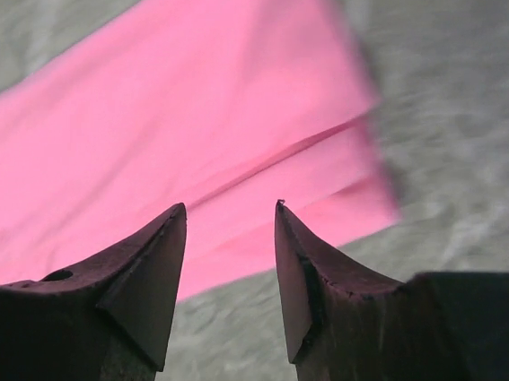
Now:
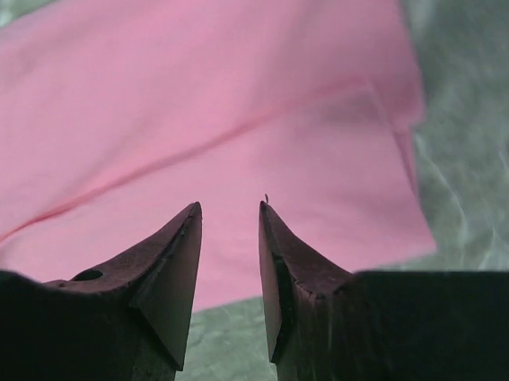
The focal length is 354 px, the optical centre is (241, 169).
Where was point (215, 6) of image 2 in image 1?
[189, 35]
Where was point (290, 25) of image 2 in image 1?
[250, 42]
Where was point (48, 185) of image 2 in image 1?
[78, 191]
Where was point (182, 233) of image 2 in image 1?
on the gripper
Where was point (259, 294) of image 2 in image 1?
[258, 274]
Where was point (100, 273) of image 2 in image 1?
on the gripper
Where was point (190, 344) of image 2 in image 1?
[206, 323]
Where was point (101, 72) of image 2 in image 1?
[109, 96]
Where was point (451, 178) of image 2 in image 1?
[410, 157]
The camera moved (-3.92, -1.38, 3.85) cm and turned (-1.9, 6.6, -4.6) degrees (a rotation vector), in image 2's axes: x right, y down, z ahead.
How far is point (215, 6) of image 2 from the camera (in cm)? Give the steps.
Same point in image 1: (189, 35)
Lens distortion: small
Without the rotation = (189, 35) rotated by (1.9, -6.6, 4.6) degrees = (157, 13)
Shift in x = 157 - 215 = -58 px
Pixels from centre = 157 - 241 = -84 px
Depth = (focal length × move right - pixels from centre × move ahead) / shift = (354 × (-3.92) - (-84) × 3.85) / (-58) = (-1387.68 - (-323.4)) / (-58) = -1064.28 / (-58) = 18.3 cm
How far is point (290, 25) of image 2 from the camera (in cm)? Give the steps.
Same point in image 1: (250, 42)
Lens distortion: small
Without the rotation = (250, 42) rotated by (1.9, -6.6, 4.6) degrees = (220, 28)
Shift in x = 220 - 290 = -70 px
Pixels from centre = 220 - 241 = -21 px
Depth = (focal length × move right - pixels from centre × move ahead) / shift = (354 × (-3.92) - (-21) × 3.85) / (-70) = (-1387.68 - (-80.85)) / (-70) = -1306.83 / (-70) = 18.7 cm
